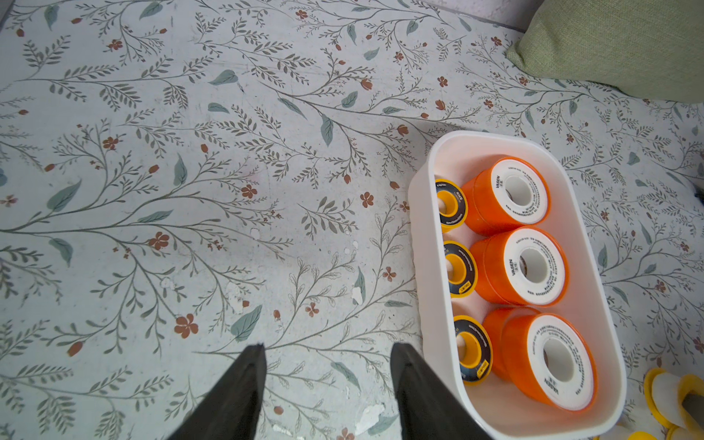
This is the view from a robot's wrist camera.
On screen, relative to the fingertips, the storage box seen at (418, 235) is higher.
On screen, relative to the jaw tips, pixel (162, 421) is lower.
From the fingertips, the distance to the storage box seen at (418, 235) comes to 180 mm.
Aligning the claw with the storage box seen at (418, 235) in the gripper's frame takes 85 mm right and 40 mm down.
